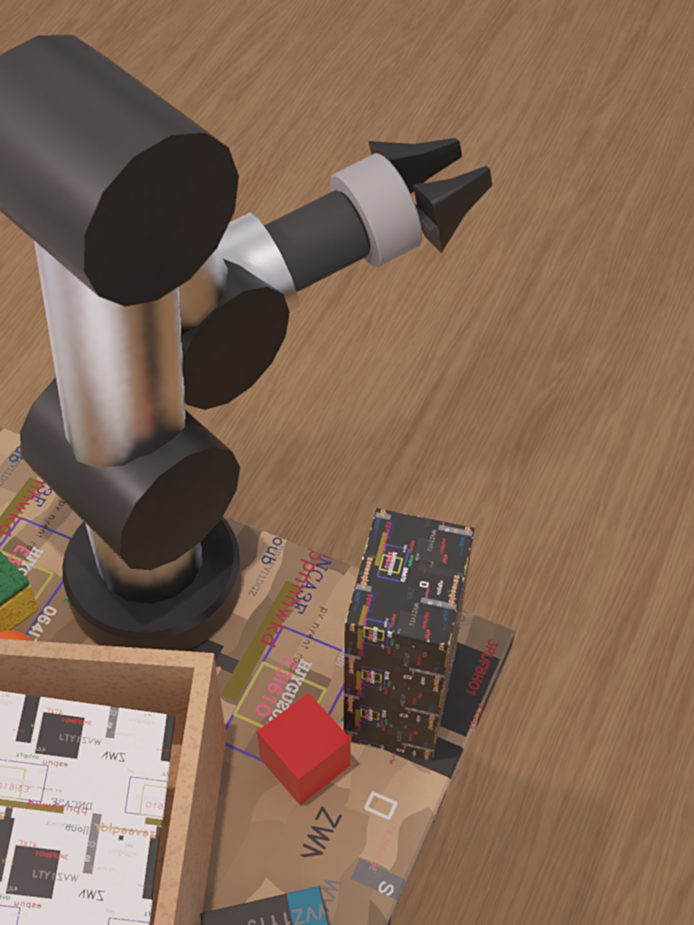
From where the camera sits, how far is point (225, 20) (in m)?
2.42

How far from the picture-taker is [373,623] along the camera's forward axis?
30.47 inches

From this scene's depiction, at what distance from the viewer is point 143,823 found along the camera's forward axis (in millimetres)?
738

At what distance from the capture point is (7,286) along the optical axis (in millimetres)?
2004

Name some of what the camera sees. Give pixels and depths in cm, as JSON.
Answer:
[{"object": "cube", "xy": [304, 748], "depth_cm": 85.5}]

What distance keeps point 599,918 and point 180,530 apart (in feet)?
2.75

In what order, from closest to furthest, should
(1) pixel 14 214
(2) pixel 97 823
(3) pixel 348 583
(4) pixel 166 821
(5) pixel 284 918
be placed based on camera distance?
1. (1) pixel 14 214
2. (2) pixel 97 823
3. (5) pixel 284 918
4. (4) pixel 166 821
5. (3) pixel 348 583

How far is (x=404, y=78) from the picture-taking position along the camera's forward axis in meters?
2.32

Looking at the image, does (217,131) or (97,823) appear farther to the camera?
(217,131)

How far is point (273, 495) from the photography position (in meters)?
1.77

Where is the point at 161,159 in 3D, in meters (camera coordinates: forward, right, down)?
(0.623, -0.089, -0.145)

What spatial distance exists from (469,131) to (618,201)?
293 millimetres

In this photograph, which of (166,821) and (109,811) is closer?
(109,811)

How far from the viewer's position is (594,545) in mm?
1729

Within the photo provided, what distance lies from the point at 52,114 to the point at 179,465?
24.4 cm

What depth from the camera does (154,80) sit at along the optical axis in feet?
7.58

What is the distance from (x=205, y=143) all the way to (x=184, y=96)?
68.14 inches

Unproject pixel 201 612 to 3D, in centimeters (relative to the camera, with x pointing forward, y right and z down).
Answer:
(92.7, -10.4, 10.7)
